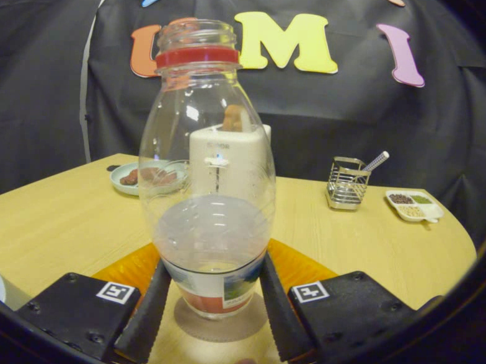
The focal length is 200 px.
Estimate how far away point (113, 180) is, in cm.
45.0
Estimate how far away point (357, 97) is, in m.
0.460
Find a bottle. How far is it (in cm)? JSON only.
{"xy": [206, 164], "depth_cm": 7.9}
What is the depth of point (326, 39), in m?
0.454
